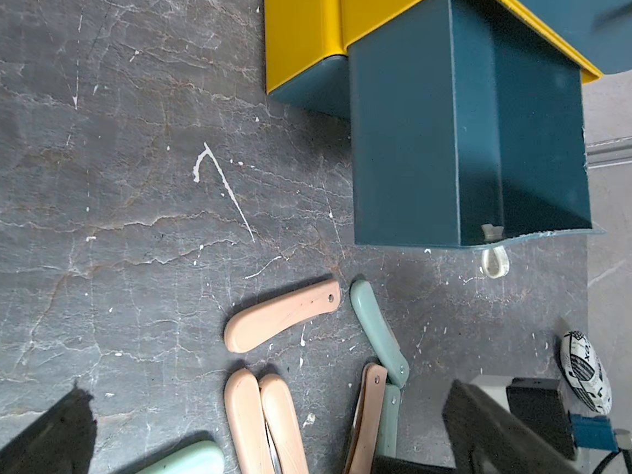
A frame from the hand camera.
The surface at (431, 276) appears at a camera distance of 39.4 centimetres.
The surface at (19, 406) appears at a camera distance of 16.0 centimetres.
The surface at (272, 224) appears at a camera distance of 26.1 centimetres.
The surface at (186, 55) appears at a camera distance of 22.0 centimetres.
The surface at (82, 465) appears at a camera distance of 8.8 centimetres.
The surface at (270, 193) appears at a camera distance of 26.1 centimetres.
